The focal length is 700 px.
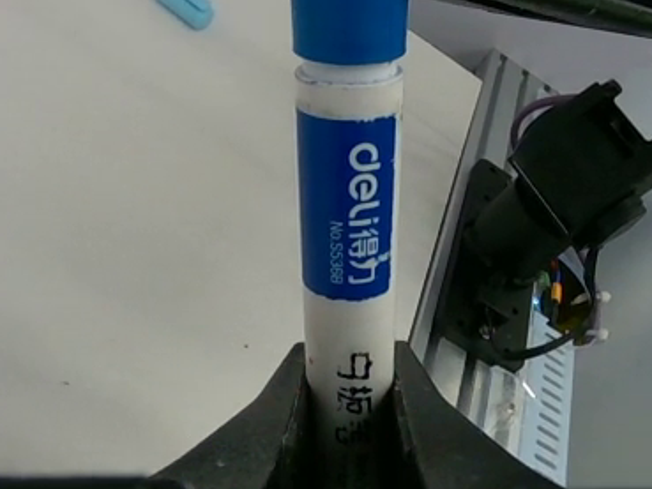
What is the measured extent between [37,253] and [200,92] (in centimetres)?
18.0

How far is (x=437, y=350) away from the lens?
44.9 centimetres

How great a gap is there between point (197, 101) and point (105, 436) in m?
0.25

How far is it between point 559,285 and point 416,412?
18.82 inches

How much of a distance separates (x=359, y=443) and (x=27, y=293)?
0.906 ft

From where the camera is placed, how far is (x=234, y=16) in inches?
22.09

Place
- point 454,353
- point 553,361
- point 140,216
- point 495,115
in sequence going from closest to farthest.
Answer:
point 140,216
point 454,353
point 553,361
point 495,115

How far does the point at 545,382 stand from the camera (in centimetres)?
48.0

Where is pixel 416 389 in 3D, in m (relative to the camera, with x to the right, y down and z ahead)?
(0.015, 0.024, 0.111)

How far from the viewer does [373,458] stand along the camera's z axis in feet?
0.39

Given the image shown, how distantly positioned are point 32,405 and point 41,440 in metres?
0.02

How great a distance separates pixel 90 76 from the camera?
451mm

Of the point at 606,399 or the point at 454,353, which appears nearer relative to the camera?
the point at 454,353

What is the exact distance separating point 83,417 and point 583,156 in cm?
31.6

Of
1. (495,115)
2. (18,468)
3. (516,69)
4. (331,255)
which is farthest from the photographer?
(516,69)

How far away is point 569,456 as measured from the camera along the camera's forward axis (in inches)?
17.75

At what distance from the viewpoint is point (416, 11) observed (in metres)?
0.73

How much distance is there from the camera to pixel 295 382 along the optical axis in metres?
0.12

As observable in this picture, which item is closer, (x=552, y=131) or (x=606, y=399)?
(x=552, y=131)

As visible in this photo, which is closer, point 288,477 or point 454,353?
point 288,477

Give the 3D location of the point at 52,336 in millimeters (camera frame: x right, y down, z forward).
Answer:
(-133, 45, 340)

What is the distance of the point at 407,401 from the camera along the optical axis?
10.6 centimetres

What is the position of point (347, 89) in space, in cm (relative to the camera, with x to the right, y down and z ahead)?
(0.3, -1.9, 8.8)
